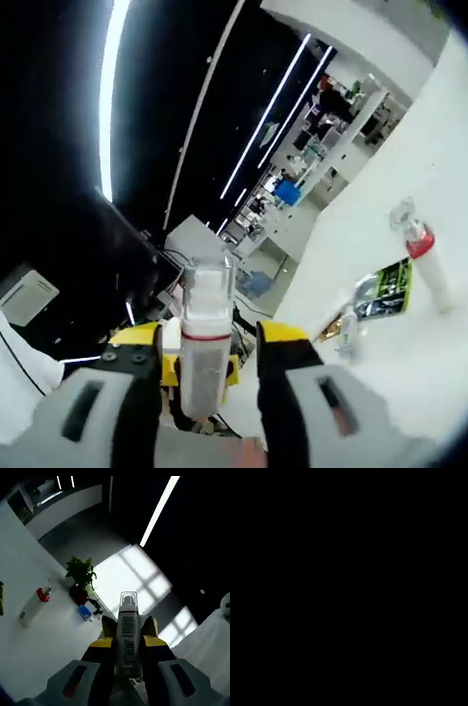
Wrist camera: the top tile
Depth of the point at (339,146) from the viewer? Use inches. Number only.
92.7

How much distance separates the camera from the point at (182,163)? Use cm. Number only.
352.0

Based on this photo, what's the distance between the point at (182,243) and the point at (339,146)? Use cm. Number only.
398.0

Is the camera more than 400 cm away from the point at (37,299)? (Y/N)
N

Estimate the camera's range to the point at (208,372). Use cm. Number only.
9.5

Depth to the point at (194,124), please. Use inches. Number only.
113.1

